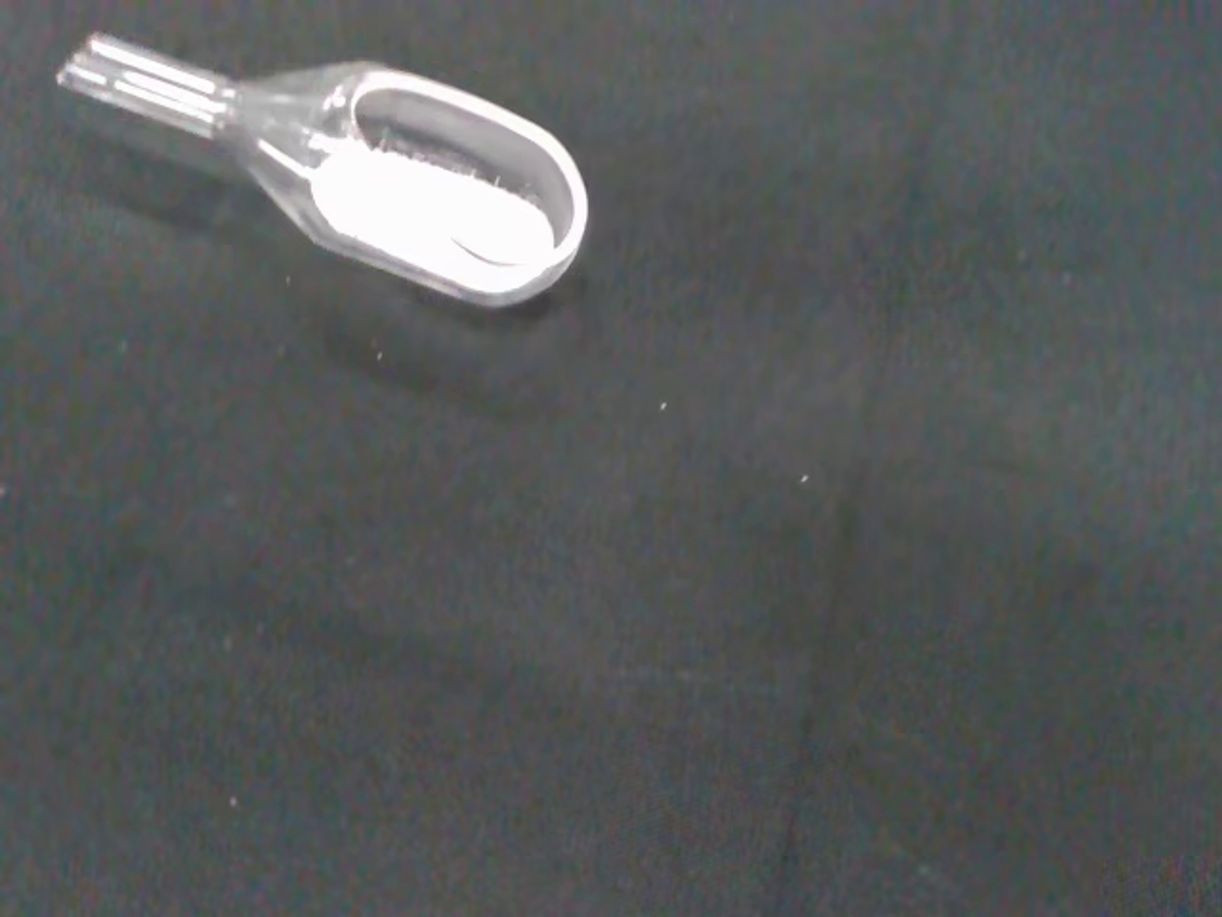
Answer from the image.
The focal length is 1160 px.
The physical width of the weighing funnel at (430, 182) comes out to 32 millimeters.
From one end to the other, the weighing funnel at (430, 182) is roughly 109 millimeters.
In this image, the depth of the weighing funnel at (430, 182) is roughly 225 millimeters.
